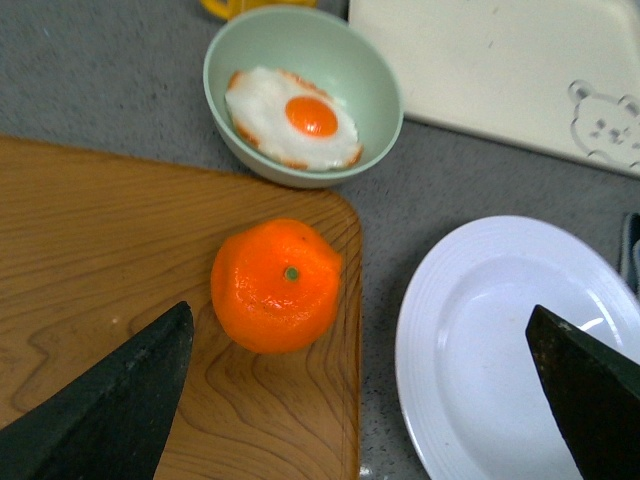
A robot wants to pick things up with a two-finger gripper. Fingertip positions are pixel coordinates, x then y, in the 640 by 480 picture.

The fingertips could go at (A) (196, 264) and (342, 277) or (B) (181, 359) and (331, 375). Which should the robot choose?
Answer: A

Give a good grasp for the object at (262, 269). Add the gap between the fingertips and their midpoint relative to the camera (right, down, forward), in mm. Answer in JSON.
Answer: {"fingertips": [[205, 243], [335, 337]], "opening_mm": 90, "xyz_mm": [-27, 25, 225]}

